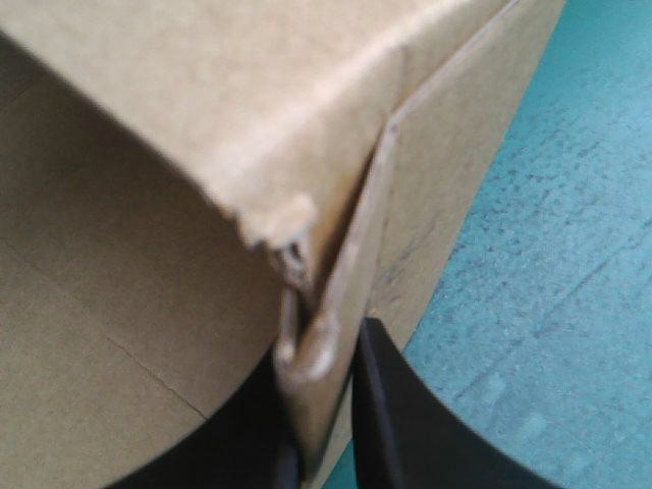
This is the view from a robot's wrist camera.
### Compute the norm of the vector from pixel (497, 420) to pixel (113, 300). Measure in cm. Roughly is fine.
Best guess: 18 centimetres.

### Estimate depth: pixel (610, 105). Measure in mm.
Roughly 288 millimetres from the viewpoint.

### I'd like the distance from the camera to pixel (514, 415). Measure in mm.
Approximately 221 millimetres.

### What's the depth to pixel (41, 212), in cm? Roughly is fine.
Close to 23 centimetres.

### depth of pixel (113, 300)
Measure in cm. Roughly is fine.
Estimated at 22 centimetres.

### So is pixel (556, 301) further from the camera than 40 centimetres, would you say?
No.

